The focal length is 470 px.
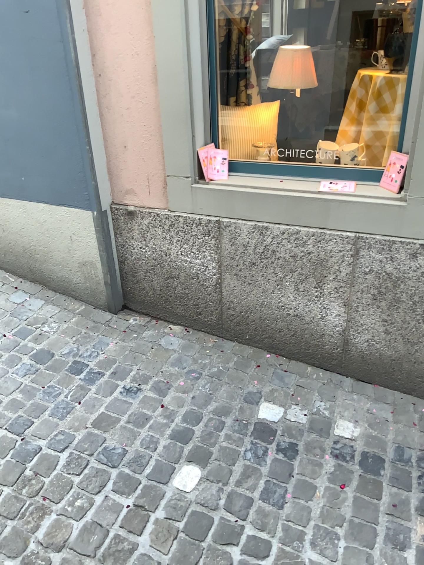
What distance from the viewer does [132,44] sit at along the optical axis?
2000 millimetres

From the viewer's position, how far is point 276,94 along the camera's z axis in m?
2.37

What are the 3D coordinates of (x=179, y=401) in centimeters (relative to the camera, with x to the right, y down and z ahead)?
(-14, 56, 208)

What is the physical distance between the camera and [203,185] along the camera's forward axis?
217 cm

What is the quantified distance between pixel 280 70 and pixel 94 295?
4.98 ft

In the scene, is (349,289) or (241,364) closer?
(349,289)

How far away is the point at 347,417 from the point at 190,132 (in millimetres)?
1424

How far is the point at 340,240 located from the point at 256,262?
41 centimetres

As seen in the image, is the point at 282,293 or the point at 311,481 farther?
the point at 282,293

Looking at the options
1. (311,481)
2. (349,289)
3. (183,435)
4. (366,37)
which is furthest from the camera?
(366,37)

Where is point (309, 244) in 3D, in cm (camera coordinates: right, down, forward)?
(43, -14, 206)

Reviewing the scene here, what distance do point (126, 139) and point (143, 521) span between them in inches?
64.0

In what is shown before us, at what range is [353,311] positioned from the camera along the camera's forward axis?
2.11 meters

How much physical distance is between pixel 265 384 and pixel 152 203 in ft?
3.39

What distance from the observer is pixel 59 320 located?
2533mm

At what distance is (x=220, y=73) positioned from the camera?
2.26 metres

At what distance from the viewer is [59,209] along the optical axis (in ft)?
8.11

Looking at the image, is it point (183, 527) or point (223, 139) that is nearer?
point (183, 527)

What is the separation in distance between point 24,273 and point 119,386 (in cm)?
112

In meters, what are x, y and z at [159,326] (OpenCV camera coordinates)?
(-0.28, 0.27, 2.55)

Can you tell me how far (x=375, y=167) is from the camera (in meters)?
2.02

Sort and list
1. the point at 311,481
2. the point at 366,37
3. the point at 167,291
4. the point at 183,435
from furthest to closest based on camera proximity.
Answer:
the point at 366,37, the point at 167,291, the point at 183,435, the point at 311,481

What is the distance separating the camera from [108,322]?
2.56 m
